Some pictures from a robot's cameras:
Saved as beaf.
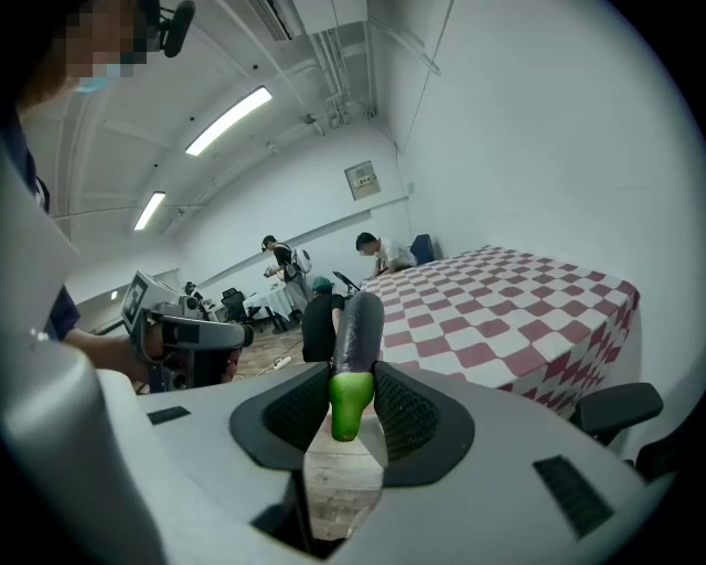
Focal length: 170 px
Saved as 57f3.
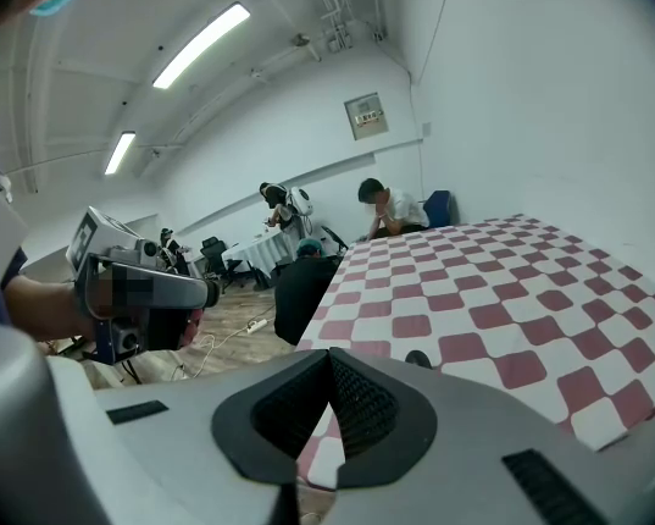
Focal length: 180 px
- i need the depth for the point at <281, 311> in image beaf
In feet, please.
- The range from the camera to the point at <281, 311> in image beaf is 8.0 ft.
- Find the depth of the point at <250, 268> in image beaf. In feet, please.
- The point at <250, 268> in image beaf sits 10.6 ft from the camera.
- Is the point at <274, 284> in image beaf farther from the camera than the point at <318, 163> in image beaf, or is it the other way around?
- Measured from the camera, the farther of the point at <274, 284> in image beaf and the point at <318, 163> in image beaf is the point at <274, 284> in image beaf.
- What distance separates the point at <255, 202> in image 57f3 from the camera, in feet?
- The point at <255, 202> in image 57f3 appears at a camera distance of 9.8 ft.
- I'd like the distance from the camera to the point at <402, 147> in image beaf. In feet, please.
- Looking through the camera, the point at <402, 147> in image beaf is about 6.5 ft away.
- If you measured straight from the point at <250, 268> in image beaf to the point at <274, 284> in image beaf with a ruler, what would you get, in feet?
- The distance separating the point at <250, 268> in image beaf and the point at <274, 284> in image beaf is roughly 2.2 ft.
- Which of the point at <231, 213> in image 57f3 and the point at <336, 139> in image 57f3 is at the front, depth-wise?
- Between the point at <231, 213> in image 57f3 and the point at <336, 139> in image 57f3, the one more in the foreground is the point at <336, 139> in image 57f3.
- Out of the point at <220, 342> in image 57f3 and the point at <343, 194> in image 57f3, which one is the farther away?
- Between the point at <220, 342> in image 57f3 and the point at <343, 194> in image 57f3, the greater distance from the camera belongs to the point at <343, 194> in image 57f3.
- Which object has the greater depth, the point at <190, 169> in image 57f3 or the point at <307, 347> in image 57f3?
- Between the point at <307, 347> in image 57f3 and the point at <190, 169> in image 57f3, the one that lies farther from the camera is the point at <190, 169> in image 57f3.
